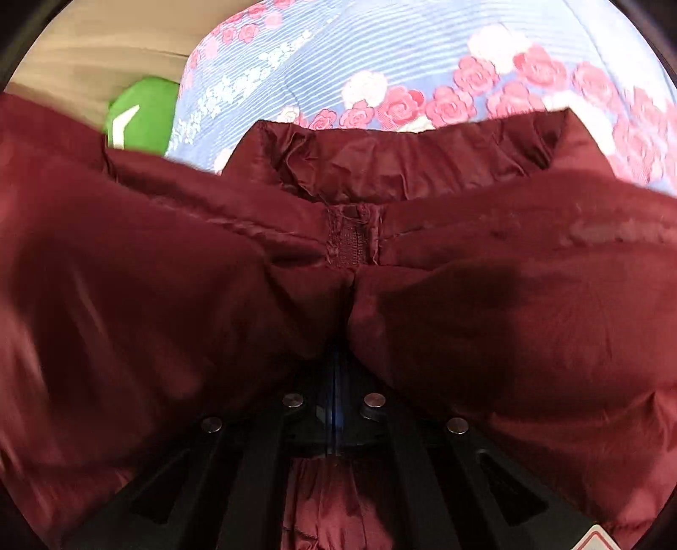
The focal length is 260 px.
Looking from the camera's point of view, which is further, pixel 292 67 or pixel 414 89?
pixel 292 67

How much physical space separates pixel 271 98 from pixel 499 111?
237mm

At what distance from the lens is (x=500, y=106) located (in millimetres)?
98

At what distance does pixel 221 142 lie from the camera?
11.34 inches

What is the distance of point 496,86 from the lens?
9.6 centimetres

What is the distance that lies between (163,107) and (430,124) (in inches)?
23.81

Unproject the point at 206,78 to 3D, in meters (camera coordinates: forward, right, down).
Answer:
(0.295, -0.224, -0.344)

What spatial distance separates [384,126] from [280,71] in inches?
7.65

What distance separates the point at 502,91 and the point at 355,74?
0.383ft

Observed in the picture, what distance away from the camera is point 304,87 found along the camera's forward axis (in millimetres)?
196

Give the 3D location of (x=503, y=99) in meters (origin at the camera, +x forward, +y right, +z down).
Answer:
(0.096, 0.089, -0.100)

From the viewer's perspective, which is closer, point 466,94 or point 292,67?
point 466,94

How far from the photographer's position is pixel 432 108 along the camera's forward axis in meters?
0.13

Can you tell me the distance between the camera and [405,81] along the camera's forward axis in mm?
136

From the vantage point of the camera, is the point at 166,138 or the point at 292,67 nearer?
the point at 292,67

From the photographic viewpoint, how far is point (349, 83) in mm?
164

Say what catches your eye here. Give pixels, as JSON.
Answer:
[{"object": "jacket", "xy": [487, 296]}, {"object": "flowered sheet", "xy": [381, 55]}]

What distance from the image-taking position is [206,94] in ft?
1.00
